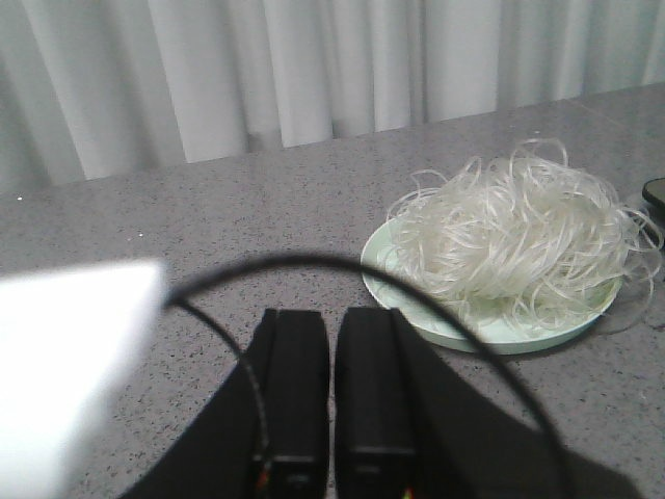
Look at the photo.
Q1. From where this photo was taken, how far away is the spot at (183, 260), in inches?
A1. ~18.6 in.

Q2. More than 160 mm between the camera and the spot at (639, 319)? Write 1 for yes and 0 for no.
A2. 1

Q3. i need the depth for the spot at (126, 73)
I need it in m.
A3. ~0.651 m.

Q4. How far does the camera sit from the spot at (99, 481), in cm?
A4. ~28.5 cm.

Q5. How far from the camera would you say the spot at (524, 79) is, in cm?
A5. ~73.2 cm.

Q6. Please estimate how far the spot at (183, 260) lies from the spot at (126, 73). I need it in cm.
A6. ~31.3 cm.

